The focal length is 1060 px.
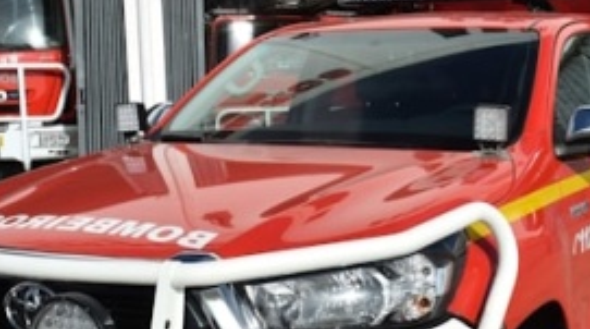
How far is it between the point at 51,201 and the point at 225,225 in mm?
666

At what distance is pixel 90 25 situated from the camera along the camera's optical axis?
11.3 m

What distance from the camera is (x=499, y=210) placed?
9.49 feet

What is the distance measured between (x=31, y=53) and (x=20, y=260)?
8820mm

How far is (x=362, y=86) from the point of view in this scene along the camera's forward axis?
3.92 meters

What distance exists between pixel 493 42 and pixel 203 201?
1.48 metres

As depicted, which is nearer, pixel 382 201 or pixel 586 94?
pixel 382 201

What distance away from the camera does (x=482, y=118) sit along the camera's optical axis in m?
3.22

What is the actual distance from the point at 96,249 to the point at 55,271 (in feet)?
0.39

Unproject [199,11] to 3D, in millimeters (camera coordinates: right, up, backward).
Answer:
(-993, 1584, -11288)

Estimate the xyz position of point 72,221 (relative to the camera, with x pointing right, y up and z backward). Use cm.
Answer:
(-59, -15, -285)

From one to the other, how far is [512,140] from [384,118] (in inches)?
20.5

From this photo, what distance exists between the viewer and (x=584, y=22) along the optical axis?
421cm

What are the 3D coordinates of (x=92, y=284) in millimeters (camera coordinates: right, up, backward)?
(-503, -299, -2653)

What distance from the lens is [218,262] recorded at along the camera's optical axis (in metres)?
2.44

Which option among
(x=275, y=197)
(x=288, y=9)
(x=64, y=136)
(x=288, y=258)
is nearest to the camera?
(x=288, y=258)

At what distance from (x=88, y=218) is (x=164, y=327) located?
53cm

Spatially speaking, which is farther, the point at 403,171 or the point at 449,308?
the point at 403,171

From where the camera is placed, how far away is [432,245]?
2.66m

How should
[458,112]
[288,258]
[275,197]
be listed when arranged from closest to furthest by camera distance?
[288,258], [275,197], [458,112]

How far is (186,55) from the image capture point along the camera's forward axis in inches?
445

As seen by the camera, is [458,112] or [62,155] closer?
[458,112]

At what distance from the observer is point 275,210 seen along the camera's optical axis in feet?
9.09
